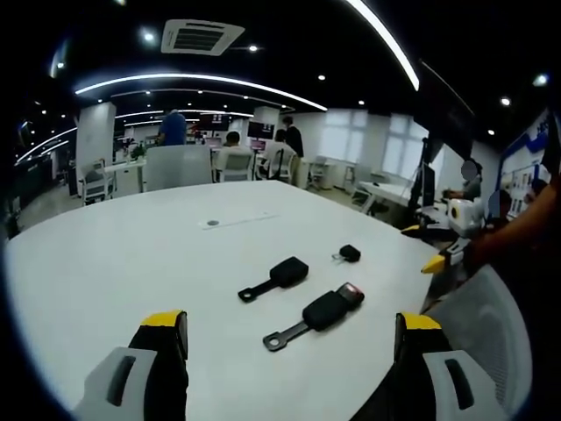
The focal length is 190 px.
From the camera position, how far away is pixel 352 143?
4509 mm

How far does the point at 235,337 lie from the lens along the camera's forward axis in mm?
233

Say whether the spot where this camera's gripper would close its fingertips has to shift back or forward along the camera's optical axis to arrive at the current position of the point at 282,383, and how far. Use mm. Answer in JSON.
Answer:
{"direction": "forward", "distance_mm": 59}

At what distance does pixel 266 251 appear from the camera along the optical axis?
468 millimetres

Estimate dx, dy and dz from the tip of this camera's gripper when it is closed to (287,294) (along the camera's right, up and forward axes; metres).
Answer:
(-0.009, -0.074, 0.223)

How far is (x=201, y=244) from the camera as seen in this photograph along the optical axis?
448 mm

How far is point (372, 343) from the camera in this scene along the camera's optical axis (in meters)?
0.24

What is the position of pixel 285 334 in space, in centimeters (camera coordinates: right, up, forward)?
(-0.7, -16.7, 24.8)

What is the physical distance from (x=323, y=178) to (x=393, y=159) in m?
1.88

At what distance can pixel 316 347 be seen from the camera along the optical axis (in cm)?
23.4

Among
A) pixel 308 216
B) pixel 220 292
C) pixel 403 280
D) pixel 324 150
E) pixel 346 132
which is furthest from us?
pixel 324 150

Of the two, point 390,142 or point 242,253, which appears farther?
point 390,142

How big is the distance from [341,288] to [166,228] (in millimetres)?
522

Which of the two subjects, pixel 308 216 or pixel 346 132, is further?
pixel 346 132

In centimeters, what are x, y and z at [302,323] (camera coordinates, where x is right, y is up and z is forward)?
(2.1, -16.0, 27.2)

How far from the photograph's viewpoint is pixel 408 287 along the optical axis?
1.254ft

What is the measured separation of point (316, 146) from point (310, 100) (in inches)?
59.88

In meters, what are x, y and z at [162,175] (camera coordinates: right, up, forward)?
(-0.768, 0.298, 0.901)

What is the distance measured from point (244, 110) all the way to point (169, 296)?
263.16 inches

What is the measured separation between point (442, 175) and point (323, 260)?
3.98 meters

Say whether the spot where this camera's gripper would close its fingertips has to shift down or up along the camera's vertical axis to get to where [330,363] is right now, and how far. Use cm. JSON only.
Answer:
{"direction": "down", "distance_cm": 14.0}

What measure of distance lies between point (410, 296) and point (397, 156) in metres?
4.38

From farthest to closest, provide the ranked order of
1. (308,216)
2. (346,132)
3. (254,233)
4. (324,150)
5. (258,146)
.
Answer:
(324,150), (346,132), (258,146), (308,216), (254,233)

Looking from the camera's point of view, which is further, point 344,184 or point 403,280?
point 344,184

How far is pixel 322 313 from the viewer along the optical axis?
0.27 meters

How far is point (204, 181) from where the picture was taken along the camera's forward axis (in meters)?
1.09

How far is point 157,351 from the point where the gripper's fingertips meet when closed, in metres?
0.09
